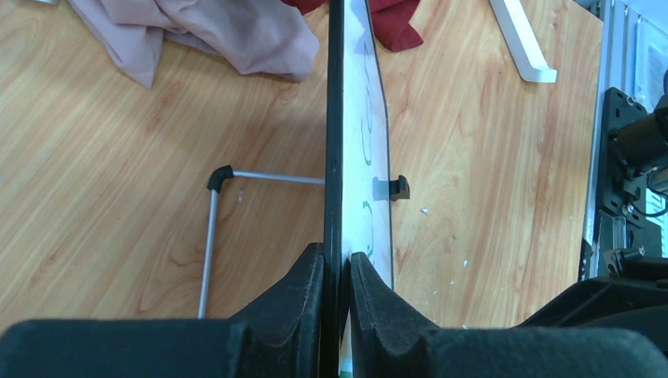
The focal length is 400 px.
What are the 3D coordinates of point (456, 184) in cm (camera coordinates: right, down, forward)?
(12.6, -0.5, 41.2)

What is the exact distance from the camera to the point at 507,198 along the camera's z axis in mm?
430

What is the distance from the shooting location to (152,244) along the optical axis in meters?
0.293

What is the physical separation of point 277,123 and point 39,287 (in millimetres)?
215

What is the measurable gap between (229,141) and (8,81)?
6.39 inches

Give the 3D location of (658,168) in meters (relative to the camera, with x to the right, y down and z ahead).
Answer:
(0.399, -0.025, 0.487)

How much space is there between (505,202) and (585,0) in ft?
1.575

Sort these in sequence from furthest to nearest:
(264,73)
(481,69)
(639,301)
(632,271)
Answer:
(481,69), (264,73), (632,271), (639,301)

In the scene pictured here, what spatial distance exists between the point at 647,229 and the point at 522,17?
0.308m

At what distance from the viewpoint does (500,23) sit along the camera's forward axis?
0.525 meters

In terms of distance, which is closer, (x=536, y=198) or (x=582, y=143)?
(x=536, y=198)

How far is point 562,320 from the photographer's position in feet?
0.727

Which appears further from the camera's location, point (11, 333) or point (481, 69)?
point (481, 69)

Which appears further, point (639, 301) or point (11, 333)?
point (639, 301)

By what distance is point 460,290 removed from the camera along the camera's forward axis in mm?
370

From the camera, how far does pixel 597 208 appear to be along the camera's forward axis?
47.1 centimetres

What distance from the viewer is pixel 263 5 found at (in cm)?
38.1

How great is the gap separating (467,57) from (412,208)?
22.0cm

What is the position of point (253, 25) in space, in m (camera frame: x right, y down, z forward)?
(-0.072, -0.146, 0.365)

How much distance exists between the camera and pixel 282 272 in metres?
0.319

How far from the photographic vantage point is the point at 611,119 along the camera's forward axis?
1.743ft

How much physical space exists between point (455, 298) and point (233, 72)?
0.288 meters

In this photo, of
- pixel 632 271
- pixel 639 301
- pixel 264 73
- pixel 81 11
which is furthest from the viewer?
pixel 264 73
